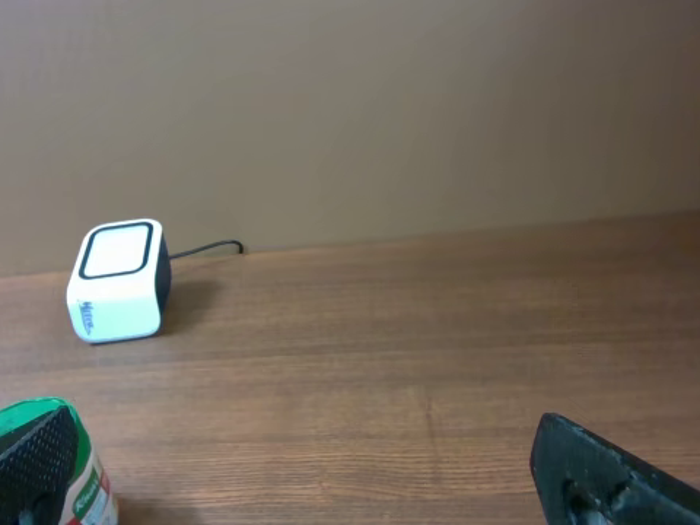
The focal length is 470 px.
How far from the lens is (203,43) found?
521mm

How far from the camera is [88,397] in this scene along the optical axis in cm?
39.0

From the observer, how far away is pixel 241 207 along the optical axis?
614mm

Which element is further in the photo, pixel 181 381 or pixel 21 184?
pixel 21 184

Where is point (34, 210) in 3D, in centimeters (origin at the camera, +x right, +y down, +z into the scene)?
(-42.4, -7.0, 59.5)

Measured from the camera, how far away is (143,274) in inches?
18.00

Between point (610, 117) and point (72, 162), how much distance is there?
26.28 inches

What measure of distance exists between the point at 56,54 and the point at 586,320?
632 mm

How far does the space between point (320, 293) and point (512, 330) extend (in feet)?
0.660

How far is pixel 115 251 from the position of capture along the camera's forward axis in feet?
1.583

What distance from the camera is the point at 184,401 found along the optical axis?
38.1cm

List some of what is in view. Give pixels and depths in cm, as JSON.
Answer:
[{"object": "scanner", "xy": [120, 280], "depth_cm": 45.1}, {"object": "jar", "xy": [89, 498], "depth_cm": 24.0}]

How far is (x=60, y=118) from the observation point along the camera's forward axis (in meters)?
0.545

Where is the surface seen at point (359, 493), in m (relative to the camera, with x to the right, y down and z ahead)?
(0.005, 0.145, 0.298)

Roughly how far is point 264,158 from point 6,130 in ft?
1.061

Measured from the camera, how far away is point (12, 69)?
20.27 inches

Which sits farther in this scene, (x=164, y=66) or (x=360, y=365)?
(x=164, y=66)

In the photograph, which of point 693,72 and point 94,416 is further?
point 693,72
